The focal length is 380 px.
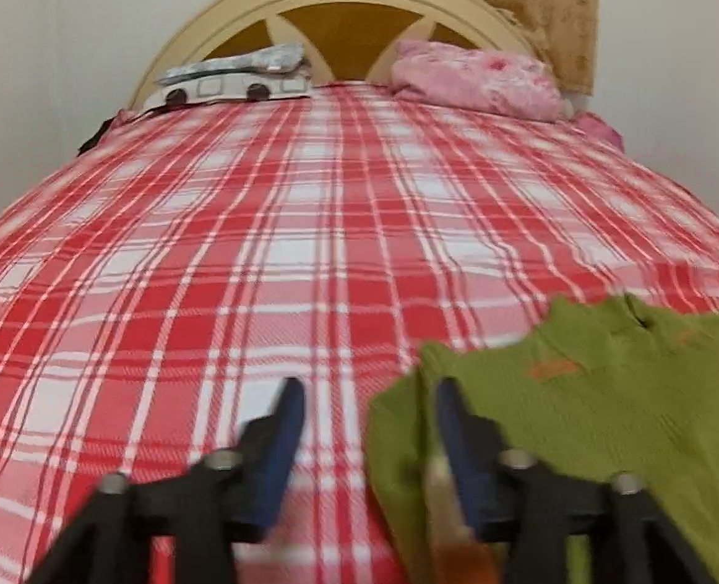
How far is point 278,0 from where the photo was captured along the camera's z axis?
1140mm

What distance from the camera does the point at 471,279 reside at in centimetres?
32.0

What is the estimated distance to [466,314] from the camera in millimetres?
282

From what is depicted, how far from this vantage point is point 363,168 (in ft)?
1.756

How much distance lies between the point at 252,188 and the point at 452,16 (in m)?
1.314

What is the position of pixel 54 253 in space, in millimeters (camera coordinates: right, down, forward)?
(-370, -46, 348)

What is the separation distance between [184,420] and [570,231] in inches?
17.50

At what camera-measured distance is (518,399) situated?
21.0cm

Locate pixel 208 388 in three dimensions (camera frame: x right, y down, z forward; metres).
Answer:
(-0.094, 0.060, 0.218)

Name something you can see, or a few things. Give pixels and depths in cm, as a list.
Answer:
- pink pillow (473, 77): 102.3 cm
- red-and-white plaid sheet (193, 303): 27.9 cm
- bed (268, 216): 40.7 cm
- grey-white patterned pillow (236, 77): 105.9 cm

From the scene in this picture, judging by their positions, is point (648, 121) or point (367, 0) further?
point (648, 121)

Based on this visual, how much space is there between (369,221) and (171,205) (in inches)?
10.19

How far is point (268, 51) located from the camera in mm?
1124

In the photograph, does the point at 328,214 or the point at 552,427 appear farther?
the point at 328,214

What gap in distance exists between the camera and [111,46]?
1.160 metres

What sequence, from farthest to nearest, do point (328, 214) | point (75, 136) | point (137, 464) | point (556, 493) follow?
1. point (75, 136)
2. point (328, 214)
3. point (137, 464)
4. point (556, 493)

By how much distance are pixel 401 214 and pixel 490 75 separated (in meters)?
0.941

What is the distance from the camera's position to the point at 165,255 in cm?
33.5
